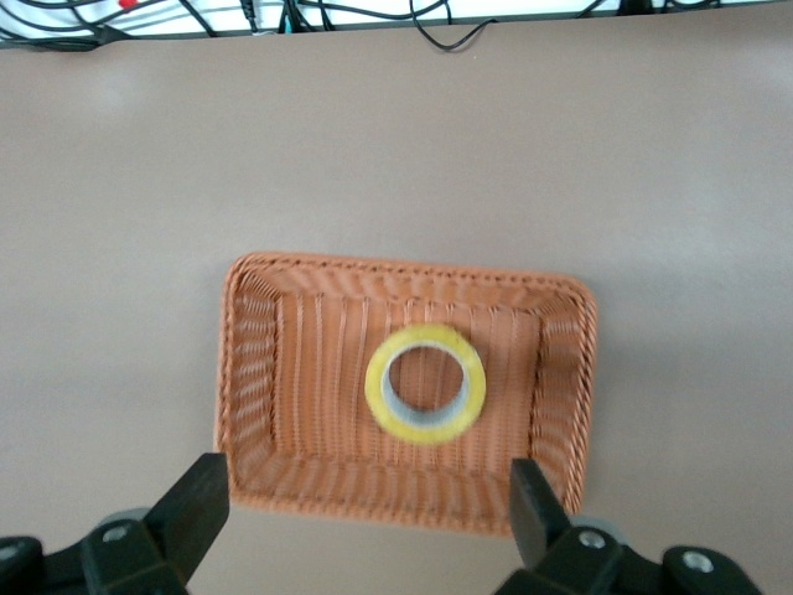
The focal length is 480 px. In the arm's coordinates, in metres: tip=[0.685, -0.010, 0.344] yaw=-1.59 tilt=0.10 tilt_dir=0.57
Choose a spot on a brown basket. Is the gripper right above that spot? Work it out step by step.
Brown basket: pixel (306, 319)
Going straight down, the gripper lands at: (408, 359)
Offset right in the picture: about -0.106 m
Offset up in the picture: about 0.044 m
Picture right, in the arm's axes = (cos(yaw), sin(yaw)) = (cos(-1.59), sin(-1.59)) = (-0.019, -1.000)
Picture up, in the arm's axes = (-sin(yaw), cos(yaw)) = (1.000, -0.019)
Move = offset right * picture right + offset up * picture up = -0.106 * (-0.019, -1.000) + 0.044 * (1.000, -0.019) = (0.046, 0.105) m
New position = tip + move = (0.685, -0.010) + (0.046, 0.105) = (0.731, 0.095) m
Length of the move = sqrt(0.046^2 + 0.105^2) = 0.115 m
Lined up (within 0.02 m)? 0.115 >= 0.02, so no
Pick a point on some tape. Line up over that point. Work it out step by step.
Tape: pixel (414, 427)
Going straight down, the gripper lands at: (408, 359)
Offset right in the picture: about 0.006 m
Offset up in the picture: about -0.059 m
Picture right, in the arm's axes = (cos(yaw), sin(yaw)) = (cos(-1.59), sin(-1.59)) = (-0.019, -1.000)
Picture up, in the arm's axes = (-sin(yaw), cos(yaw)) = (1.000, -0.019)
Move = offset right * picture right + offset up * picture up = 0.006 * (-0.019, -1.000) + (-0.059) * (1.000, -0.019) = (-0.059, -0.005) m
New position = tip + move = (0.685, -0.010) + (-0.059, -0.005) = (0.626, -0.015) m
Length of the move = sqrt((-0.059)^2 + (-0.005)^2) = 0.059 m
Lined up to begin with (within 0.02 m)? 0.059 >= 0.02, so no
